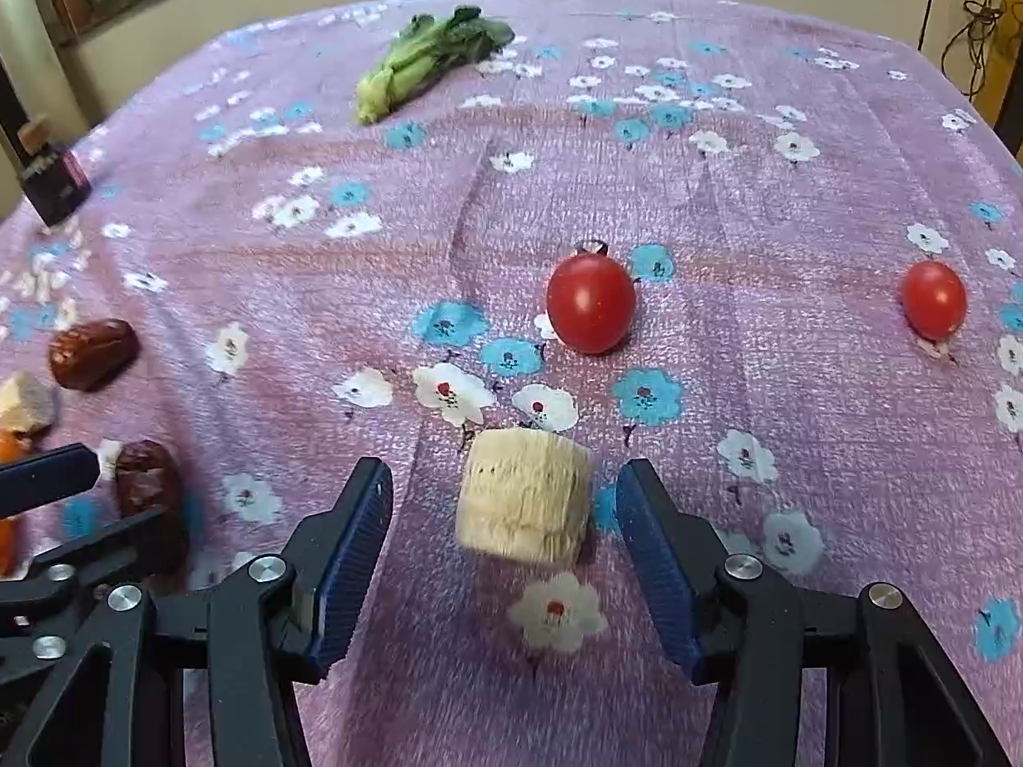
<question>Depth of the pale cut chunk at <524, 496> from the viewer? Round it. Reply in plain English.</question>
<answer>The image puts the pale cut chunk at <524, 496> at a depth of 4 inches.</answer>
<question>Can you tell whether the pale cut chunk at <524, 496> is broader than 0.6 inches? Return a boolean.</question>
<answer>true</answer>
